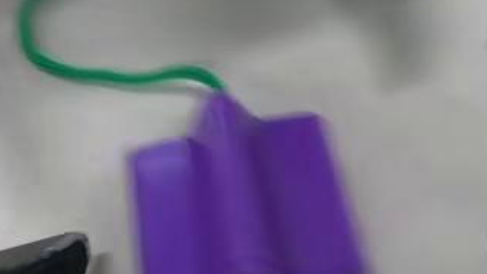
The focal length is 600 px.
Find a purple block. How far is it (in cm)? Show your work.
Pixel: (241, 208)
Edges: (137, 233), (343, 194)
Apparent size = sqrt((343 - 137)^2 + (233 - 194)^2) = 210 px
Actual size ≈ 3.2 cm
Depth = focal length * actual size / apparent size = 600 * 3.2 / 210 = 9.1 cm
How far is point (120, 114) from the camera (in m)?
0.123
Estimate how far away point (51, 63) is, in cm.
12.8
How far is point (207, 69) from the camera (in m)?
0.125
